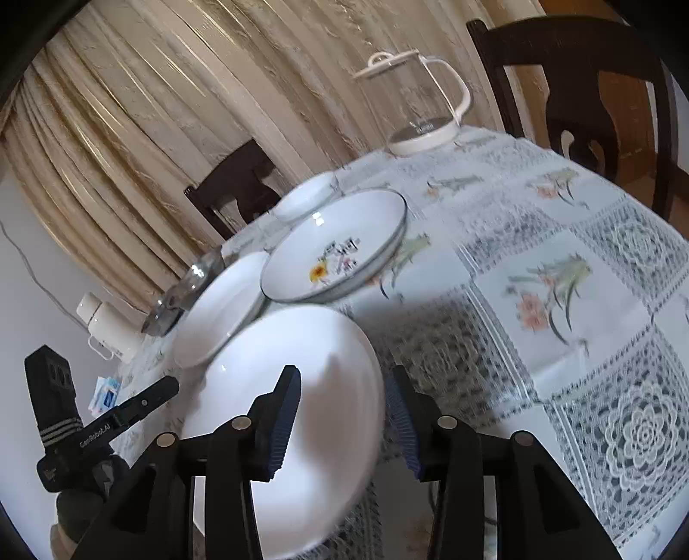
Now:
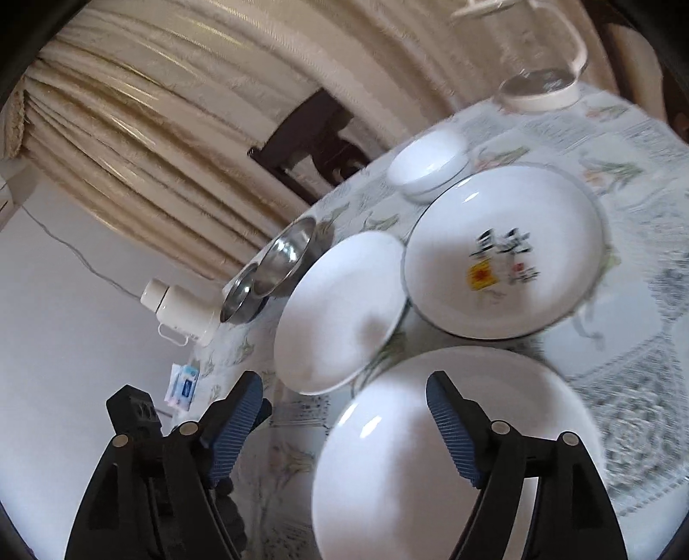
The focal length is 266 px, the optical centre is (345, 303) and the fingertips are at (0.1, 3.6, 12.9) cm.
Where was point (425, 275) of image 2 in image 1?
[279, 274]
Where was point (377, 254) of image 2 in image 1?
[258, 269]
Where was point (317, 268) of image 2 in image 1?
[217, 283]
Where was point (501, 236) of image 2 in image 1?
[340, 244]
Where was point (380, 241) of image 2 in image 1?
[259, 257]
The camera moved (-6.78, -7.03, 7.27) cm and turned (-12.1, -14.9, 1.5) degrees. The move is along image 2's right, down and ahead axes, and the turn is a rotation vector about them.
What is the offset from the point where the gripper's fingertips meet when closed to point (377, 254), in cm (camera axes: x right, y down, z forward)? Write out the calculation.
Same point in image 1: (258, 269)
Lens distortion: too large to triangulate
Estimated depth: about 29.7 cm
Right of the camera = (x - centre x) * depth / focal length = (377 - 345) * 29.7 / 266 = 3.6 cm
Down from the camera = (y - centre y) * depth / focal length = (254 - 303) * 29.7 / 266 = -5.5 cm
Offset = (right, down, depth) - fingertips = (3.6, -5.5, 29.7) - (0.1, 3.6, 12.9) = (3.5, -9.1, 16.8) cm
Would closing now pinch that exact spot? no
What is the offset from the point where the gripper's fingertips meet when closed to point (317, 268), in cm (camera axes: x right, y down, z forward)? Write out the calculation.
Same point in image 1: (217, 283)
Lens distortion: small
Without the rotation = (217, 283) rotated by (12.1, 14.9, -1.5) degrees = (290, 231)
Parallax in y = 231 - 268 = -37 px
Pixels from centre = 231 - 303 = -72 px
Depth = (focal length * move down - pixels from centre * move ahead) / parallax = (266 * (-7.03) - (-72) * 7.27) / (-37) = (-1869.98 - (-523.44)) / (-37) = -1346.54 / (-37) = 36.4 cm
Right of the camera: about -4.0 cm
Down from the camera: about -4.8 cm
Offset = (right, down, depth) - fingertips = (-4.0, -4.8, 36.4) - (0.1, 3.6, 12.9) = (-4.1, -8.4, 23.5) cm
Would closing now pinch that exact spot? no
